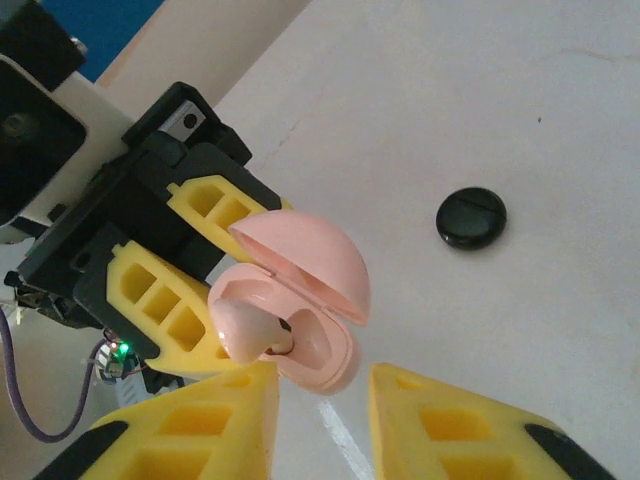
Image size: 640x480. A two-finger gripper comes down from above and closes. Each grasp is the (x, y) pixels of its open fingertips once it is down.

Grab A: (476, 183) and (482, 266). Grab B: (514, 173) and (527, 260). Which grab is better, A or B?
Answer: A

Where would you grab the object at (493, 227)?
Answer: [[429, 244], [521, 201]]

